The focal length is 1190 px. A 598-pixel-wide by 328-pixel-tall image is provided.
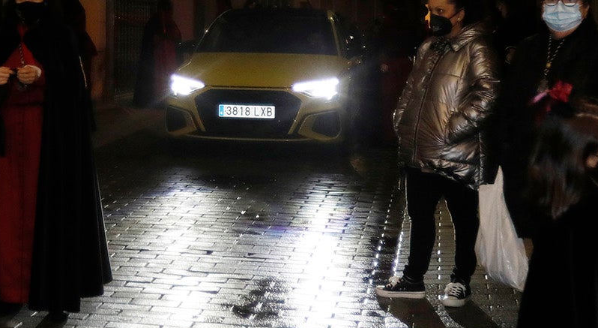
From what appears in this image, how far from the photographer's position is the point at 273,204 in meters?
9.96

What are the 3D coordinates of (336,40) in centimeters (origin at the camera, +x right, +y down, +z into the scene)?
(42, -140, 1357)

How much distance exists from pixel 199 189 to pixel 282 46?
322 cm

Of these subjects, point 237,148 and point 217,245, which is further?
point 237,148

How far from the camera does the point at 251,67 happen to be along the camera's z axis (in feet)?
41.8

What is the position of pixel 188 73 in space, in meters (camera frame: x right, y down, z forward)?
(-1.18, -0.97, 12.81)

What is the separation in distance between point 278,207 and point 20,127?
392 cm

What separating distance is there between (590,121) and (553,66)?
222cm

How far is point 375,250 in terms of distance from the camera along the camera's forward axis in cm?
809

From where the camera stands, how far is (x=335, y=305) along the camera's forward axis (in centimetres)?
651

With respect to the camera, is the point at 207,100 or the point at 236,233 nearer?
the point at 236,233

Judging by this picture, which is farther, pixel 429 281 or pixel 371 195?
pixel 371 195

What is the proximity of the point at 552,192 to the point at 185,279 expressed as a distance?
4188 millimetres

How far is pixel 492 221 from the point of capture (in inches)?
228

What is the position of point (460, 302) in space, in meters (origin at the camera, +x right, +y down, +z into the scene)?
(0.88, 0.75, 6.43)

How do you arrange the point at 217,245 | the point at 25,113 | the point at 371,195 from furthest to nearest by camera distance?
the point at 371,195, the point at 217,245, the point at 25,113

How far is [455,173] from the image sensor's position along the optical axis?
20.4ft

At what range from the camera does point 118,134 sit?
1559cm

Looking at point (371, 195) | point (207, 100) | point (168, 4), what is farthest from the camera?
point (168, 4)

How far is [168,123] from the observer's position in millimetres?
12900

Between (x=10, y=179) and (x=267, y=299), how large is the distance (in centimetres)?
154

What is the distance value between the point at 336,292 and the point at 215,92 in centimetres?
599

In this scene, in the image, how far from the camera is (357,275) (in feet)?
23.9
